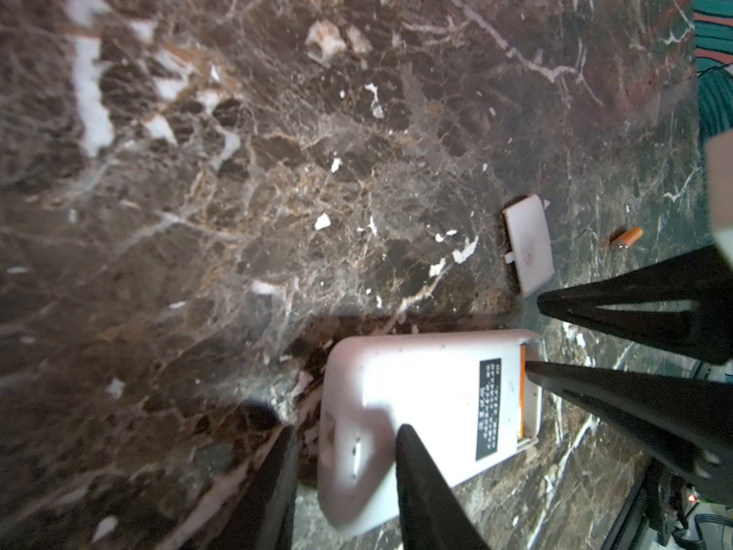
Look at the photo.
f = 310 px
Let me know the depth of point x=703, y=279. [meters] 0.130 m
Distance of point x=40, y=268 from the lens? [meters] 0.063 m
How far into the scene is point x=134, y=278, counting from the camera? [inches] 2.9 in
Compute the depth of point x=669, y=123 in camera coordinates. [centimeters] 37.2 cm
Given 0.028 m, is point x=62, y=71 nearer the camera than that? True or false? false
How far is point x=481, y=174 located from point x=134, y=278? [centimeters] 15.3 cm
